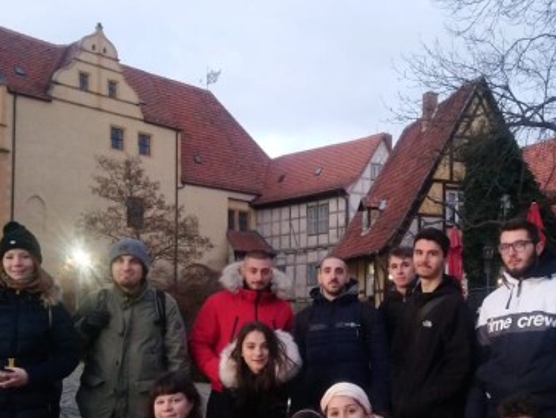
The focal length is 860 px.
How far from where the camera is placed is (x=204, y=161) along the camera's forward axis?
138 feet

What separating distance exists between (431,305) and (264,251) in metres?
1.14

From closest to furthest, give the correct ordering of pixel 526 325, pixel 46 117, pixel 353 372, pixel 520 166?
1. pixel 526 325
2. pixel 353 372
3. pixel 520 166
4. pixel 46 117

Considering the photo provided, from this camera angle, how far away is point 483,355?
4516mm

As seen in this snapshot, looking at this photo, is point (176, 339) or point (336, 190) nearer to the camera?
point (176, 339)

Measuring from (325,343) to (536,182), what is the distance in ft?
60.8

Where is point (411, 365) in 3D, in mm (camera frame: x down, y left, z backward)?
(873, -743, -4732)

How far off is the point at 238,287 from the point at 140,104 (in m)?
35.4

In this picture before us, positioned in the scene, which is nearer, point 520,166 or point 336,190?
point 520,166

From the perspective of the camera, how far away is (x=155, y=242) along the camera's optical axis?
94.7 feet

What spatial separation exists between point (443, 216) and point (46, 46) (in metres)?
20.4

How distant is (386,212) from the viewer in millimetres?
29625

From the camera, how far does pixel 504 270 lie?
4.44 m

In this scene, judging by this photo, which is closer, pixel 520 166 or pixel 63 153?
pixel 520 166

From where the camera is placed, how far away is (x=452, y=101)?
66.0ft

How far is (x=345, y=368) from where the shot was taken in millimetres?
4989

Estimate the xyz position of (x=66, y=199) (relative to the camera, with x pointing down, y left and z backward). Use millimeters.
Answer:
(-296, 8472, -36516)

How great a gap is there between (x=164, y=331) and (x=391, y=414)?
1.41 metres

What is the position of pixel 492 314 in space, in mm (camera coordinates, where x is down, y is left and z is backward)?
(552, -1127, -4423)

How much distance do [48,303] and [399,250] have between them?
2.08m

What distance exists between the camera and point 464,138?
1693cm

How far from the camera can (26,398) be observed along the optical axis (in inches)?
178

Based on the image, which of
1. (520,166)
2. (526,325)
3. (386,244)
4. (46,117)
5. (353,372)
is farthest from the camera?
(46,117)
